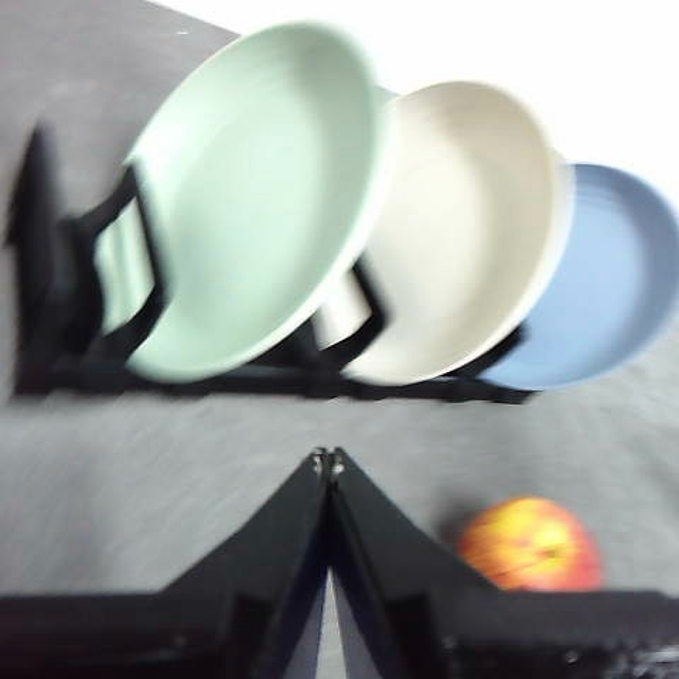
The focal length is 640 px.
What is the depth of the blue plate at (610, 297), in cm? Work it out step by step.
Real size ~ 17.3 cm
Edges: (559, 387), (647, 187)
Size in the image = sqrt((647 - 559)**2 + (387 - 187)**2) = 219 px
Distance = focal length * real size / size in the image = 640 * 17.3 / 219 = 50.6 cm
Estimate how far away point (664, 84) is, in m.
1.033
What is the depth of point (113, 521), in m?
0.301
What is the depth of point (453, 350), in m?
0.377
